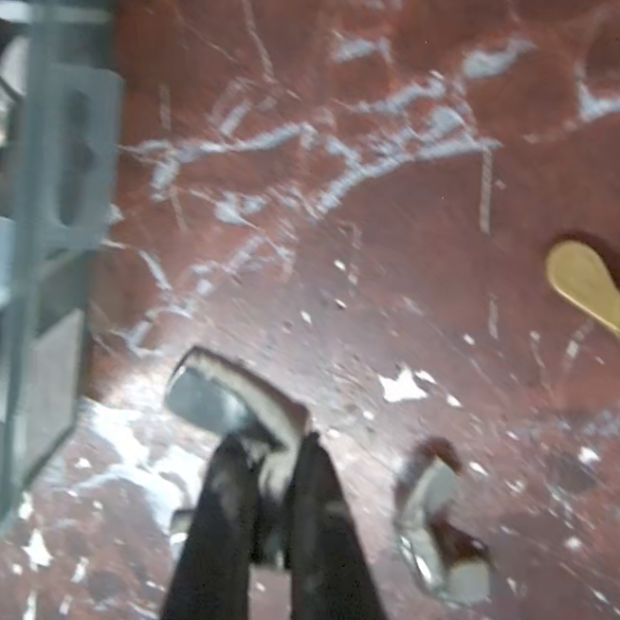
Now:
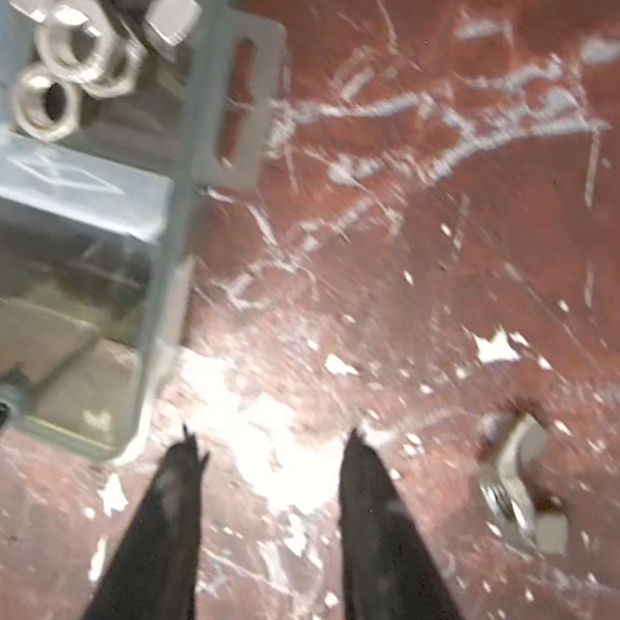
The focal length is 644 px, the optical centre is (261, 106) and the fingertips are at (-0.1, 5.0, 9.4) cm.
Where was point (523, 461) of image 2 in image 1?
[432, 508]
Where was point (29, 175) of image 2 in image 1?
out of view
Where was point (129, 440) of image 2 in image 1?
[7, 510]
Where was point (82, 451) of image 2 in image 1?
out of view
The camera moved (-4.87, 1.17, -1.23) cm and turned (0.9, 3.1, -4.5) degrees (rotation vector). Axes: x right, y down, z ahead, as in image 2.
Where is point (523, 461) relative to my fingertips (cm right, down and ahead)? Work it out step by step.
In image 1: (432, 508)
Lens distortion: small
With the camera's turn undone = (432, 508) rotated by (-0.9, -3.1, 4.5) degrees = (365, 528)
Parallax in x = 365 - 523 = -158 px
Pixels from centre = 365 - 261 = 104 px
Depth = (focal length × move right - pixels from centre × move ahead) / parallax = (644 × (-4.87) - 104 × (-1.23)) / (-158) = (-3136.28 - (-127.92)) / (-158) = -3008.36 / (-158) = 19.0 cm
Right of the camera ≈ 7.8 cm
Down from the camera ≈ 9.8 cm
From the fingertips = (right, down, depth) - fingertips = (7.8, 9.8, 19.0) - (-0.1, 5.0, 9.4) = (7.9, 4.8, 9.6) cm
Between the fingers? no
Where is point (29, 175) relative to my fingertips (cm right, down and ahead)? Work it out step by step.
In image 1: out of view, so can't triangulate
Depth ≈ 17.7 cm
Right of the camera = (x - centre x) × depth / focal length = (29 - 261) × 17.7 / 644 = -6.4 cm
Down from the camera = (y - centre y) × depth / focal length = (175 - 106) × 17.7 / 644 = 1.9 cm
From the fingertips = (right, down, depth) - fingertips = (-6.4, 1.9, 17.7) - (-0.1, 5.0, 9.4) = (-6.3, -3.1, 8.3) cm
Between the fingers? no
